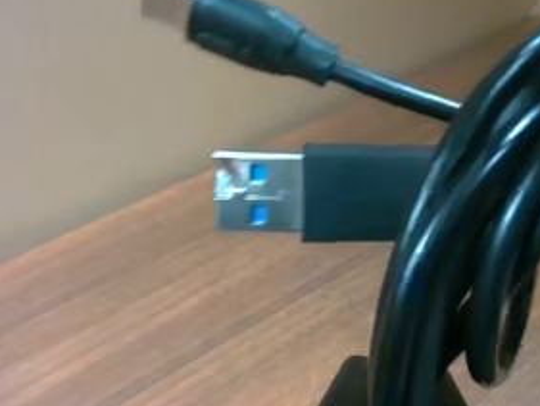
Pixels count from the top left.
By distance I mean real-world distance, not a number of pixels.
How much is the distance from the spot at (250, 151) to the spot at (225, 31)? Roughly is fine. Somewhere around 68 centimeters.
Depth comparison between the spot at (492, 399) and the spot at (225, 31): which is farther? The spot at (492, 399), by depth.
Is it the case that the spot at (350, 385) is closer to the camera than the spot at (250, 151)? yes
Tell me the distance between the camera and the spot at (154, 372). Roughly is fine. It's 54 centimeters away.
